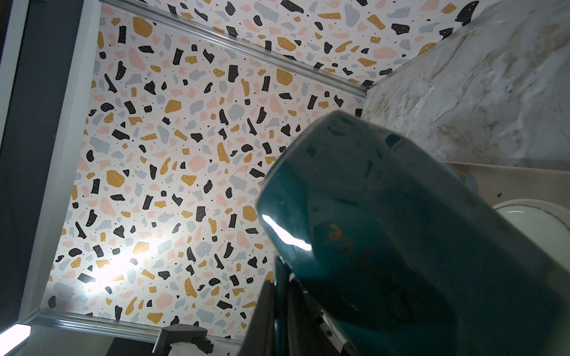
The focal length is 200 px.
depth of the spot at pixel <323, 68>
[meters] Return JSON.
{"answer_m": 0.705}
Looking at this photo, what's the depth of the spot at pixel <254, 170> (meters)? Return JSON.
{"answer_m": 0.767}
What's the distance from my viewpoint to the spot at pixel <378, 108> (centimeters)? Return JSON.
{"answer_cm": 61.5}
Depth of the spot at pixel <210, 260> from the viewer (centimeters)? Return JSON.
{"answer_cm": 77.1}
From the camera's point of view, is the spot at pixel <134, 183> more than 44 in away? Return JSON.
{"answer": false}
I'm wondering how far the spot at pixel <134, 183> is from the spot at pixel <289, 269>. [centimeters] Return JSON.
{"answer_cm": 84.1}
